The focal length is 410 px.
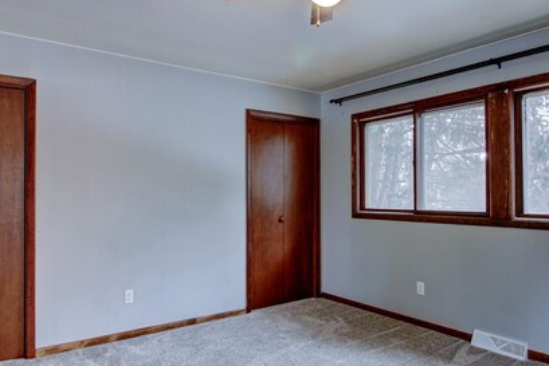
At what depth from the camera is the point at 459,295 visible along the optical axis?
350cm

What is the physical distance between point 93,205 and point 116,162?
0.40m

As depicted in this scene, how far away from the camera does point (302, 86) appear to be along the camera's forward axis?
457cm

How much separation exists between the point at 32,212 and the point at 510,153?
144 inches

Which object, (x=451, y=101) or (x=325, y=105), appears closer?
(x=451, y=101)

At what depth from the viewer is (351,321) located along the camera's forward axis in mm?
3914

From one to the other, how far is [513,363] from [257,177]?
2719mm

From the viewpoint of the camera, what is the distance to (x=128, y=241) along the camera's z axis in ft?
11.2

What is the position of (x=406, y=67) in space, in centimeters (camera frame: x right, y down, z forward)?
(124, -109, 393)

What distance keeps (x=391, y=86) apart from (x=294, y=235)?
6.22ft

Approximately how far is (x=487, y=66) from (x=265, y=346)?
287 cm

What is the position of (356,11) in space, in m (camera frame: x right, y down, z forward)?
(0.52, -1.10, 2.67)

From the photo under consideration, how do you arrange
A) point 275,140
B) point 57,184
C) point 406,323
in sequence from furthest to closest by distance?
point 275,140 → point 406,323 → point 57,184

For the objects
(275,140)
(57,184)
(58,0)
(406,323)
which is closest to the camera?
(58,0)

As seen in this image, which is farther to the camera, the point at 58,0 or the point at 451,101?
the point at 451,101

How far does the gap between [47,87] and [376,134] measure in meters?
3.10

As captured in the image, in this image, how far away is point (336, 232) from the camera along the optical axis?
4619 millimetres

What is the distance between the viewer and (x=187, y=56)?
350 centimetres

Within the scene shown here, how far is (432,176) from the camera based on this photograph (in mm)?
3802

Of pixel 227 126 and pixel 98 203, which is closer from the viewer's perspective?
pixel 98 203

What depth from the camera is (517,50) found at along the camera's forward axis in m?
3.18

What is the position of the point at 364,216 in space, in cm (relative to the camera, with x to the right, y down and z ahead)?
(94, 36, 431)

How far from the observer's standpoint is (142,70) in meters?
3.54
